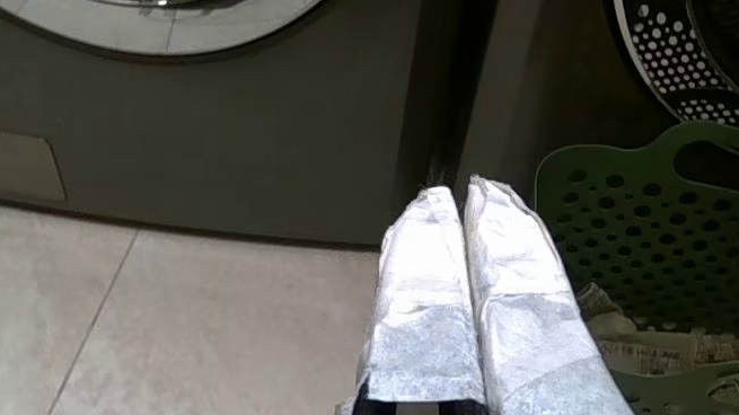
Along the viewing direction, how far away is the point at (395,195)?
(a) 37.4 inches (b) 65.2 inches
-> a
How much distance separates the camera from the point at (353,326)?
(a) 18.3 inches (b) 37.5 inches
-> b
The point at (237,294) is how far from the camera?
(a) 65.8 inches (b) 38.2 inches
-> b
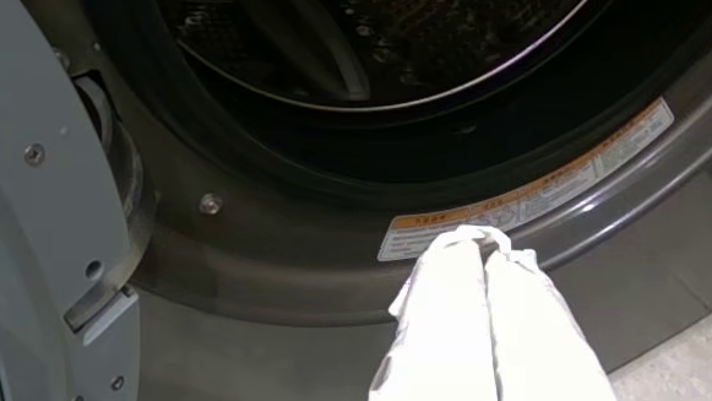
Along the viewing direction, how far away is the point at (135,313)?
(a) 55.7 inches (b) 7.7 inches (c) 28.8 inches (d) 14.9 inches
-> d
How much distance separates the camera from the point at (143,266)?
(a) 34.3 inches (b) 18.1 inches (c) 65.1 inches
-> b
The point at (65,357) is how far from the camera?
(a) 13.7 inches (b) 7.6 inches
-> a
